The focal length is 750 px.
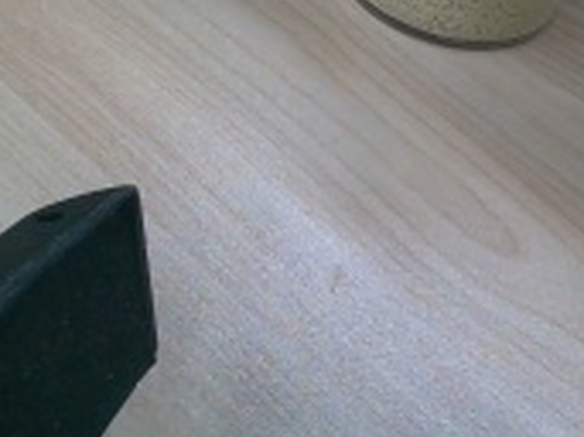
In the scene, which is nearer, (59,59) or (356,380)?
(356,380)

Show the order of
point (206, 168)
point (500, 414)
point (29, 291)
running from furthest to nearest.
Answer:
point (206, 168) > point (500, 414) > point (29, 291)

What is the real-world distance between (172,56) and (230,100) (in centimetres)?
1.7

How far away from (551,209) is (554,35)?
0.057 metres

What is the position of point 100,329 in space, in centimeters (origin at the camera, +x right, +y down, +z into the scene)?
(-1.9, 1.1, 8.3)

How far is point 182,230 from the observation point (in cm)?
13.4

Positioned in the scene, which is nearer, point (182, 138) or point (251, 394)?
point (251, 394)

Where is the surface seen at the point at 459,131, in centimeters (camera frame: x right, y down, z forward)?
(3.5, -1.8, 15.3)

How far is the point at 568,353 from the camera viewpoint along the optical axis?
12.4 centimetres

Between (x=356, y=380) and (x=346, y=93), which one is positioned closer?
(x=356, y=380)

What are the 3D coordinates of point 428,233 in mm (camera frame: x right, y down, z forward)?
(25, 3, 137)

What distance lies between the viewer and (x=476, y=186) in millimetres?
145

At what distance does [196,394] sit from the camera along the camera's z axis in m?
0.117

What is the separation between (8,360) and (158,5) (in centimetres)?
11.5

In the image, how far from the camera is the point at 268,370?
0.392ft

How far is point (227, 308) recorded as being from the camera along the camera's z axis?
0.125 m

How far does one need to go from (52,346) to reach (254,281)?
0.056 meters

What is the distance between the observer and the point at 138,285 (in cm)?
9.0

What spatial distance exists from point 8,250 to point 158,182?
0.208 feet

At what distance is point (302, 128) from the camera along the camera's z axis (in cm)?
15.0

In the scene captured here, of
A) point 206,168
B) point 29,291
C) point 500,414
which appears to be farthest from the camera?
point 206,168

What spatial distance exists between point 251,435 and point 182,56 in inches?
3.20

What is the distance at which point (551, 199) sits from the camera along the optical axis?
0.144 metres
